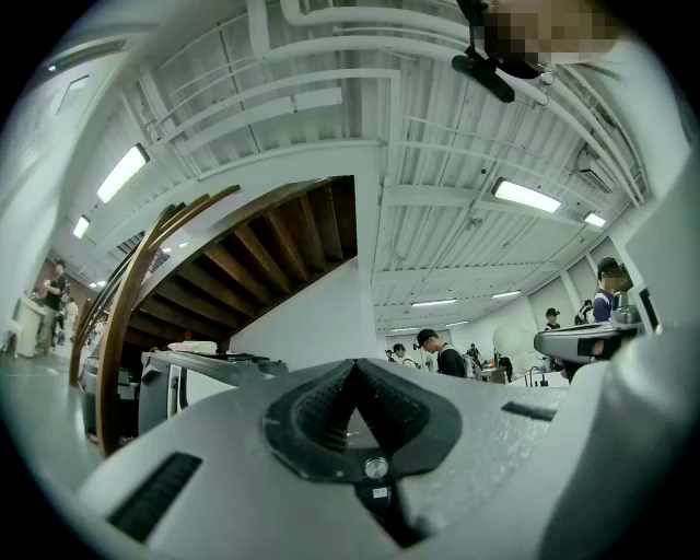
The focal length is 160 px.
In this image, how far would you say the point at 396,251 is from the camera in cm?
250.5

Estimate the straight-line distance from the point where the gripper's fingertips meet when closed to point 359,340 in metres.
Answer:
1.971

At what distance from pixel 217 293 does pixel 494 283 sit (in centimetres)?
579.6

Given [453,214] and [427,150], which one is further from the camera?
[453,214]

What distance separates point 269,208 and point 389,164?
0.941 meters

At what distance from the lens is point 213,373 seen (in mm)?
584

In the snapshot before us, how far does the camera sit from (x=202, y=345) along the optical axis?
2.430 feet

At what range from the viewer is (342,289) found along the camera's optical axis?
87.20 inches

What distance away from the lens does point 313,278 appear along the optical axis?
2.194m

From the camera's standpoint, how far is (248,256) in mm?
1329

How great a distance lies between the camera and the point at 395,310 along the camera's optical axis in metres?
4.666

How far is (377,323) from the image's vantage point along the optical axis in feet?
17.094

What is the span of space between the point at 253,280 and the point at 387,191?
62.81 inches

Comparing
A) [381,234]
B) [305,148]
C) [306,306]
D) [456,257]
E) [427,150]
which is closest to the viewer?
[305,148]

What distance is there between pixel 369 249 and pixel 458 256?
182.2cm

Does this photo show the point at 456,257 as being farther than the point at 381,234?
Yes

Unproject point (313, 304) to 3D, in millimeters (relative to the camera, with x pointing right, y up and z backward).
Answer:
(-495, -341, -2107)

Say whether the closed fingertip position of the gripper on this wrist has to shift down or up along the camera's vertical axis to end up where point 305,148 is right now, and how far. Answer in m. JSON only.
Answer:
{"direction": "up", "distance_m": 0.977}

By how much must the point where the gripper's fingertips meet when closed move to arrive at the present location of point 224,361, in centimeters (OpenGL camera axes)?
(-68.1, -39.0, -58.8)

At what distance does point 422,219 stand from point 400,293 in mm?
2341

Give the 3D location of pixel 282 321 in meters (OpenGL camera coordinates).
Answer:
(-0.887, -0.551, -2.013)

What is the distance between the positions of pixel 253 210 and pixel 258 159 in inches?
15.87

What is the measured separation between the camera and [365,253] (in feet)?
6.960

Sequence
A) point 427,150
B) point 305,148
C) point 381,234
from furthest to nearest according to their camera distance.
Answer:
point 381,234 > point 427,150 > point 305,148

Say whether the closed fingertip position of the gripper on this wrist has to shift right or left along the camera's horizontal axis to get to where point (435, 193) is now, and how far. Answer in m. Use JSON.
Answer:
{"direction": "right", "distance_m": 0.857}

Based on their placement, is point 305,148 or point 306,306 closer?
point 305,148

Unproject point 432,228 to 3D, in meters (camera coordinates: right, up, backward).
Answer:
(1.106, 0.689, -2.065)
